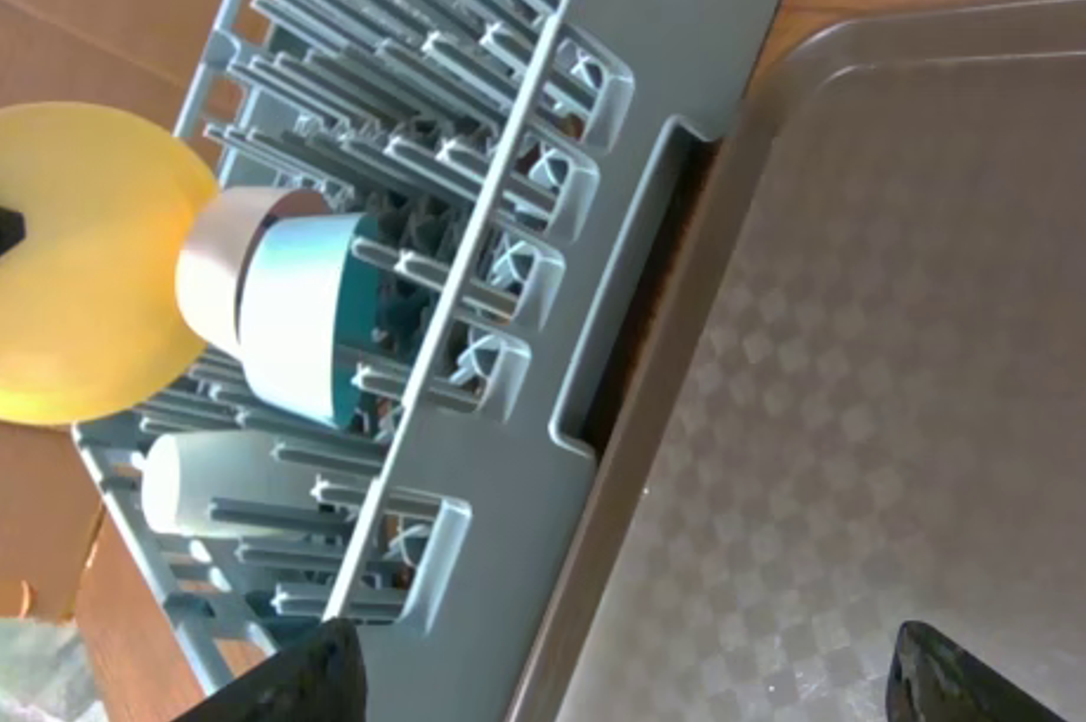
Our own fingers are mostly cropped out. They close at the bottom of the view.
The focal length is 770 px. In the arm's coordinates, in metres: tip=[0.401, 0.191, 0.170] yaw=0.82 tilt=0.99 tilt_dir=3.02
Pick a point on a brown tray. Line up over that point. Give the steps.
Brown tray: pixel (1013, 435)
Where the gripper would land: (1026, 673)
Offset right in the image ≈ 0.007 m
Offset up in the image ≈ 0.071 m
Image right, in the arm's axes = (cos(yaw), sin(yaw)) = (cos(0.82), sin(0.82)) = (0.682, 0.731)
Image up, in the arm's axes = (-sin(yaw), cos(yaw)) = (-0.731, 0.682)
Move = offset right * image right + offset up * image up = 0.007 * (0.682, 0.731) + 0.071 * (-0.731, 0.682) = (-0.047, 0.054) m
Goal = tip + move = (0.401, 0.191) + (-0.047, 0.054) = (0.354, 0.245) m
Length of the move = sqrt((-0.047)^2 + 0.054^2) = 0.072 m
Lined up before moving (within 0.02 m)? 0.072 >= 0.02, so no
